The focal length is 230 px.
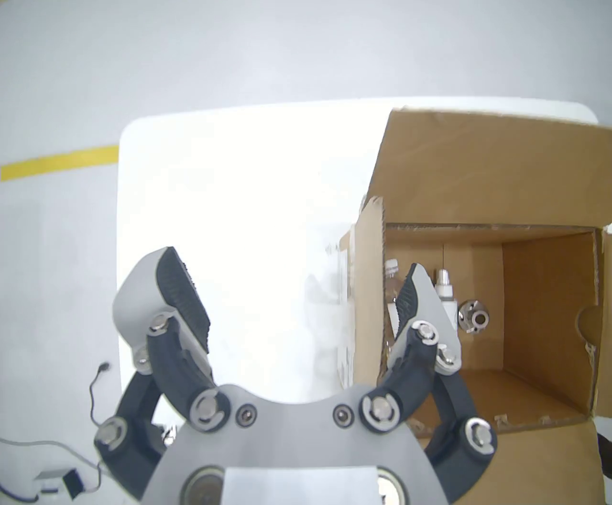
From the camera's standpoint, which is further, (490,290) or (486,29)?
(486,29)

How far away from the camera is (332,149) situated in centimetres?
40.8

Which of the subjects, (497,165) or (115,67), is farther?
(115,67)

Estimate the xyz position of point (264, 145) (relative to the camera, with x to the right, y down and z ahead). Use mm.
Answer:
(-59, -197, 409)

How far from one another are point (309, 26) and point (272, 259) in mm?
498

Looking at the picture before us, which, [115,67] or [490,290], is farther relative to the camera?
[115,67]

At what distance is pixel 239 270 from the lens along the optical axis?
0.368m

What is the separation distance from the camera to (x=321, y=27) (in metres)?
0.451

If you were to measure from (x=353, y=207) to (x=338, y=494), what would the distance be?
0.379m

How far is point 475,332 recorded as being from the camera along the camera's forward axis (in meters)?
0.342

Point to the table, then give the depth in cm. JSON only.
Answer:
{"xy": [238, 190], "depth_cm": 39.0}

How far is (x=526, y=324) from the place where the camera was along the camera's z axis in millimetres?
307

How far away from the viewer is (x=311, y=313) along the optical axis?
14.18 inches

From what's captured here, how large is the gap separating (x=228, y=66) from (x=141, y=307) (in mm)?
533

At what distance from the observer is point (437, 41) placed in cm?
44.9

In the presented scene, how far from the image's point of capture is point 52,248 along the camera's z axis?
413 millimetres

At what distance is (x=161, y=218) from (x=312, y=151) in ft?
0.942

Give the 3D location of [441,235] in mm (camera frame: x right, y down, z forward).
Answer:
(189, -24, 293)
